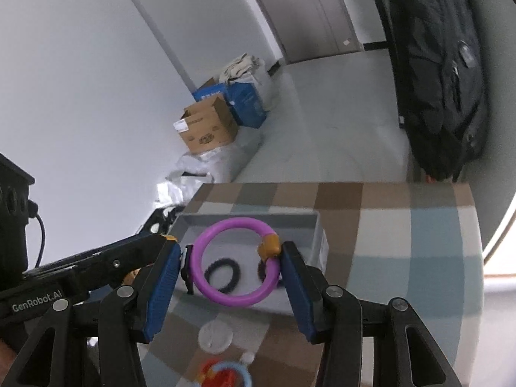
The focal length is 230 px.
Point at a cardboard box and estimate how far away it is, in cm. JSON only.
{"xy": [206, 125], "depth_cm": 113.2}
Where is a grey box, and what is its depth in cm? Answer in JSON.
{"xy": [238, 244], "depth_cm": 29.2}
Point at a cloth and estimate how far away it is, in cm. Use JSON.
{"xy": [407, 240], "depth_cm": 18.4}
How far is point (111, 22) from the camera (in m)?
0.86
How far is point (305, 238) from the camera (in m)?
0.23
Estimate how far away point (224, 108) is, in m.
1.16
